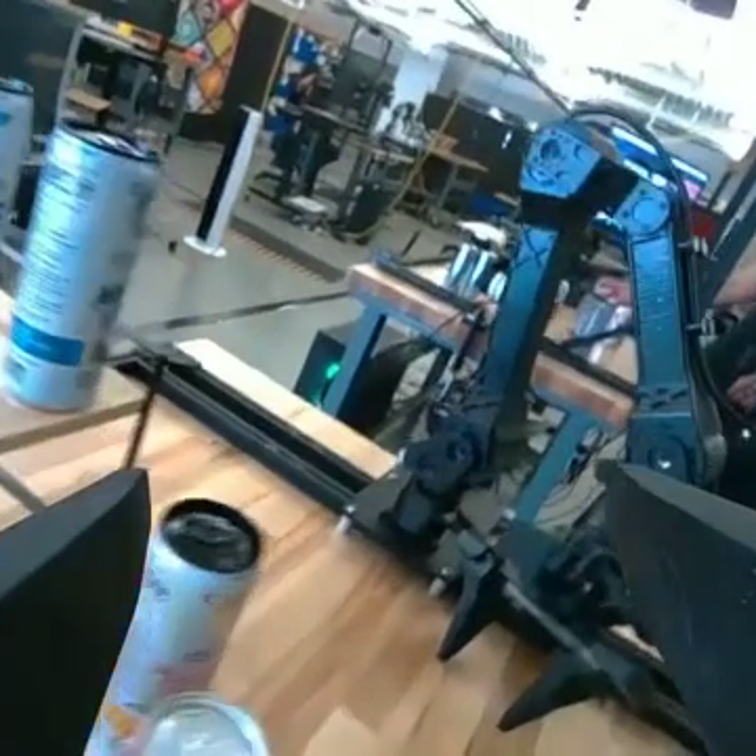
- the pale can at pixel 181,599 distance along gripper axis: 17cm.
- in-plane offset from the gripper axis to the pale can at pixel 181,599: Left by 8cm, then down by 15cm.
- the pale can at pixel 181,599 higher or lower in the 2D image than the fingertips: Lower.
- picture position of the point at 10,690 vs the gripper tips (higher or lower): Lower.
